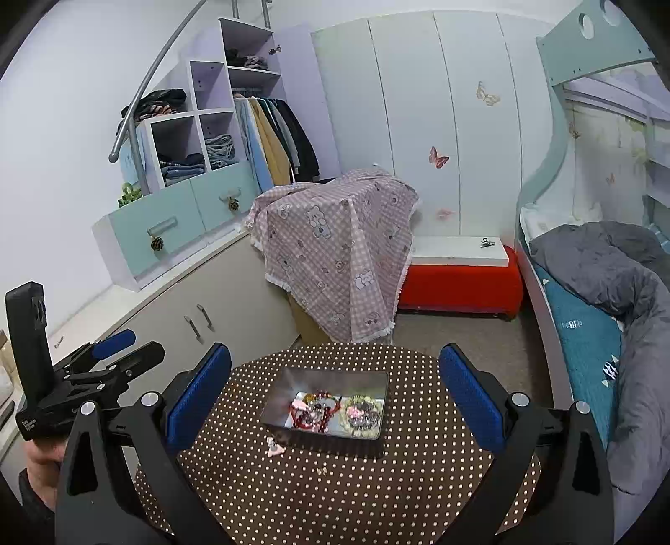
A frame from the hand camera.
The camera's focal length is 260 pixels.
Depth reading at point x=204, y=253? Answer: It's about 90.2 cm away.
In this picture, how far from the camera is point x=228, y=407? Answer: 35.7 cm or so.
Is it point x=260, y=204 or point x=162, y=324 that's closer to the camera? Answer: Point x=162, y=324 is closer to the camera.
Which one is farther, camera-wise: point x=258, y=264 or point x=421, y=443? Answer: Point x=258, y=264 lies farther out.
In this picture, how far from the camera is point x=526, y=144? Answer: 102.1 cm or so.
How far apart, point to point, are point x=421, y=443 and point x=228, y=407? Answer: Roughly 29.7 cm in a straight line.
